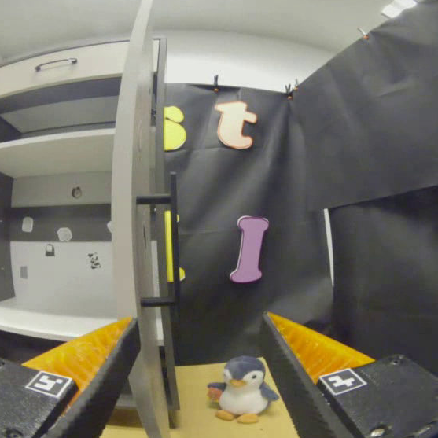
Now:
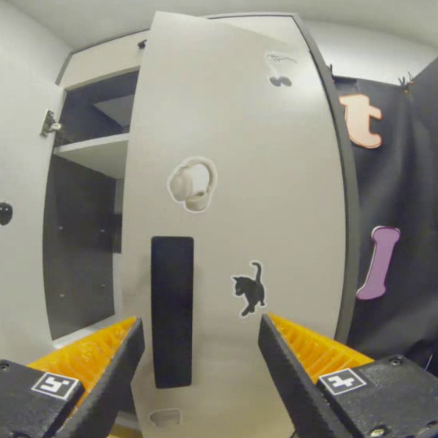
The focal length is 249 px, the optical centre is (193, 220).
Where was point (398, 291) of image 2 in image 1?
[275, 275]
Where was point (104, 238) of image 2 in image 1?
[2, 227]
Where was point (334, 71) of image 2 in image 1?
[219, 81]
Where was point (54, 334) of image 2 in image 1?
out of view
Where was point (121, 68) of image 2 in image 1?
[25, 86]
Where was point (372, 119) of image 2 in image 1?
[246, 123]
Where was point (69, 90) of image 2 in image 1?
out of view
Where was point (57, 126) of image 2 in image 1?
out of view
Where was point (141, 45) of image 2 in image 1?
[36, 68]
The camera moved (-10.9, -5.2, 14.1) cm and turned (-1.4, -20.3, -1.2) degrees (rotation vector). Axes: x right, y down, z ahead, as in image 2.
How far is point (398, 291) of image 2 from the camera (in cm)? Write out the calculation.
In image 1: (275, 275)
Lens distortion: too large to triangulate
Depth ≈ 65.2 cm
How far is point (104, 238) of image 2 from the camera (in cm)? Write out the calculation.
In image 1: (2, 227)
Lens distortion: too large to triangulate
Depth ≈ 59.6 cm
